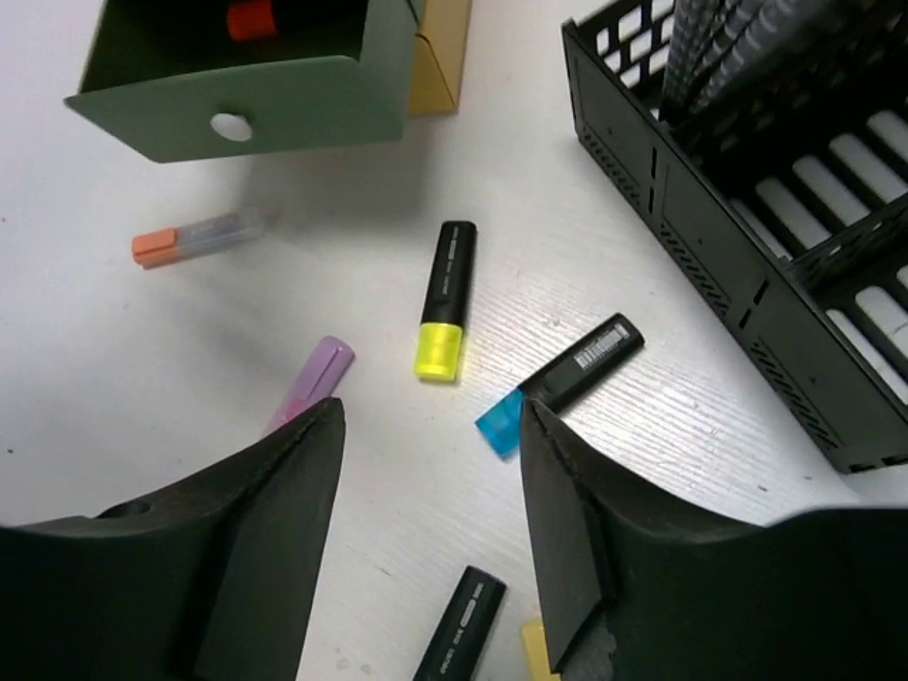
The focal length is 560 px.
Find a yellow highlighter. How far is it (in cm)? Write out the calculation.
Location: (443, 322)
Endpoints: (434, 379), (458, 222)
Size in pixels = √((458 - 434)² + (379 - 222)²) = 159 px
Real size ≈ 10.5 cm
Depth = focal length × real size / size in pixels = 560 × 10.5 / 159 = 37.0 cm
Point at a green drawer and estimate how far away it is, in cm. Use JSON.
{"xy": [168, 81], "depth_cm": 28.4}
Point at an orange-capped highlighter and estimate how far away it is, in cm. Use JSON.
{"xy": [172, 244], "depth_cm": 42.7}
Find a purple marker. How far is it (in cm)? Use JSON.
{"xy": [332, 355], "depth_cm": 35.8}
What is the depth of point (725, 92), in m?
0.241
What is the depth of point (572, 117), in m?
0.374
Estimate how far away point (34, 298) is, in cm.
47.8
